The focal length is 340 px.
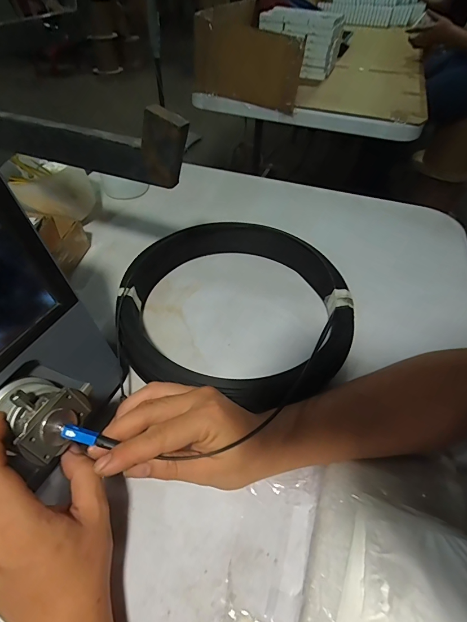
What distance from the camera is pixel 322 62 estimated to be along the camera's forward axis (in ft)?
3.503

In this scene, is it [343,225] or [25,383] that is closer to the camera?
[25,383]

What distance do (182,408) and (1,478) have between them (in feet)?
0.410

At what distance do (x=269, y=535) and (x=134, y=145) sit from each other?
38.2cm

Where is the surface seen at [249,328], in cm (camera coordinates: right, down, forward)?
(2.1, 2.3, 45.8)

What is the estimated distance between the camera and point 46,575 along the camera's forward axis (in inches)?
8.61

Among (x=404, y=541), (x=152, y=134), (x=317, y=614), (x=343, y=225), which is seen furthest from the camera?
(x=343, y=225)

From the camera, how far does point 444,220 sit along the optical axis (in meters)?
0.624

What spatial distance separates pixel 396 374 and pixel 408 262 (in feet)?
1.005

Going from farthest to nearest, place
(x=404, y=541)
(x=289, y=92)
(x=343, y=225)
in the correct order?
(x=289, y=92) > (x=343, y=225) > (x=404, y=541)

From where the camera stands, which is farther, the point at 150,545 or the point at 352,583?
the point at 150,545

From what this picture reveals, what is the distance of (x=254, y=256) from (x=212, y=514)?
37.1 cm

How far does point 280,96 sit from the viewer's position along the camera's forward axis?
0.914 m

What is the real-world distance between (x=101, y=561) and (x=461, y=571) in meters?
0.271

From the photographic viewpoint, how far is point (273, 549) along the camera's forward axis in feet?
0.971

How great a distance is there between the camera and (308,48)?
3.466 feet

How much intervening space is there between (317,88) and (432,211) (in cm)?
68.5

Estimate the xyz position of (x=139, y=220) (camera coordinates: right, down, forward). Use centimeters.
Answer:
(-16.4, -15.8, 60.1)

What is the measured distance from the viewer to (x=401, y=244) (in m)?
0.595

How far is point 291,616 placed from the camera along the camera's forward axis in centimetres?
26.6

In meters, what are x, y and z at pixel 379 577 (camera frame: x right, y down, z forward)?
(0.108, 0.197, 0.254)

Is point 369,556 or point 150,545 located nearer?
point 369,556

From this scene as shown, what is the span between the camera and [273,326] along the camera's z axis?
1.518ft
